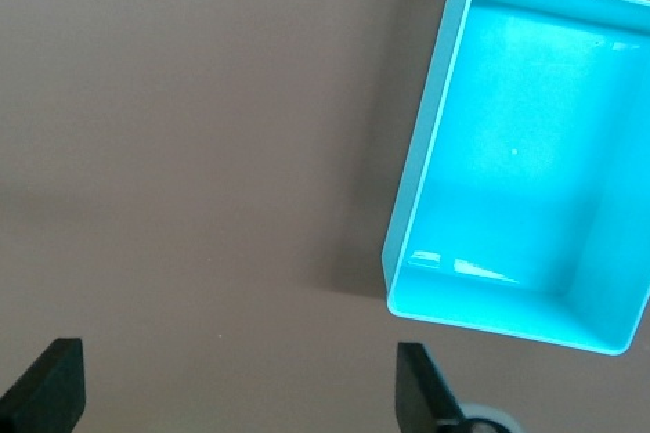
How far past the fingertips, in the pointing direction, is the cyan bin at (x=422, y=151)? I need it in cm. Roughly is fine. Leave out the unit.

34

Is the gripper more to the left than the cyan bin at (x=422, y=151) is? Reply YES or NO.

YES

